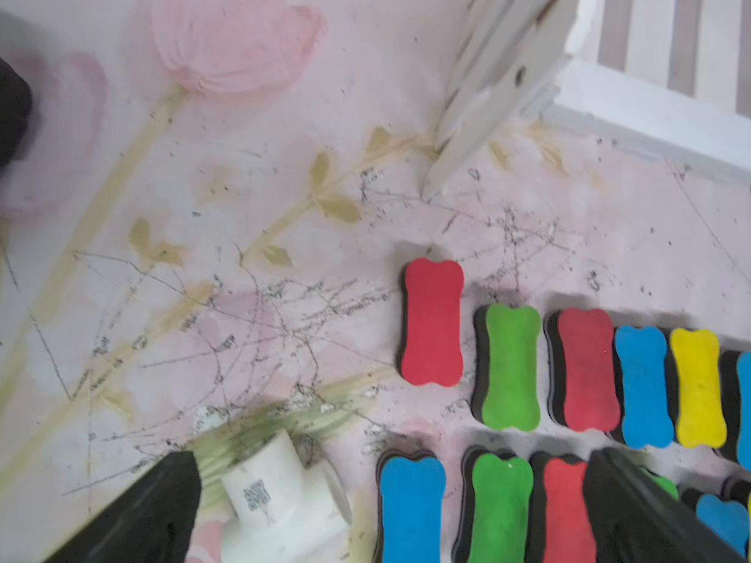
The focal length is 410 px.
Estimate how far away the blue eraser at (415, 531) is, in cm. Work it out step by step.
Actual span: about 3.4 cm
Edges: (380, 530), (440, 532)
Apparent span = sqrt((440 - 380)^2 + (532 - 530)^2) = 60 px
Depth = focal length * actual span / apparent span = 410 * 3.4 / 60 = 23.2 cm
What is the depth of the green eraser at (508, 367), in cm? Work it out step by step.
Actual span: about 3.6 cm
Edges: (476, 366), (535, 368)
Apparent span = sqrt((535 - 476)^2 + (368 - 366)^2) = 59 px
Depth = focal length * actual span / apparent span = 410 * 3.6 / 59 = 25.0 cm
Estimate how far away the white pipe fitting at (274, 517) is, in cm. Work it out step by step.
Actual span: about 5.5 cm
Edges: (239, 464), (302, 558)
Apparent span = sqrt((302 - 239)^2 + (558 - 464)^2) = 113 px
Depth = focal length * actual span / apparent span = 410 * 5.5 / 113 = 20.0 cm
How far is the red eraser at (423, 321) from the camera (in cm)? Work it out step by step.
Actual span: about 3.4 cm
Edges: (404, 321), (459, 323)
Apparent span = sqrt((459 - 404)^2 + (323 - 321)^2) = 55 px
Depth = focal length * actual span / apparent span = 410 * 3.4 / 55 = 25.3 cm
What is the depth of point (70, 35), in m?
0.259
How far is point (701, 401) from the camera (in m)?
0.269
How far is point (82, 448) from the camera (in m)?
0.226
